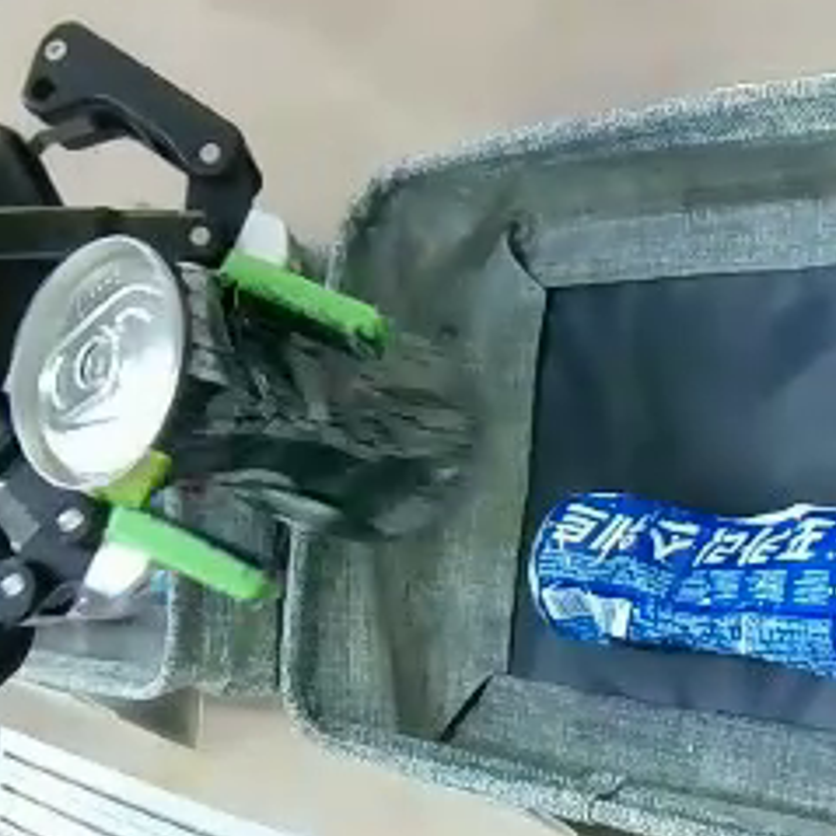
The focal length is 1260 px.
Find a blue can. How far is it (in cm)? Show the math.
Pixel: (802, 585)
Edges: (715, 653), (730, 518)
Size in pixels = sqrt((730 - 715)**2 + (653 - 518)**2) = 136 px
Actual size ~ 4.4 cm
Depth = focal length * actual size / size in pixels = 1260 * 4.4 / 136 = 40.8 cm
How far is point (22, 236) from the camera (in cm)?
25.6
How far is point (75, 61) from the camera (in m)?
0.258
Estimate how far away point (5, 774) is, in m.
1.071
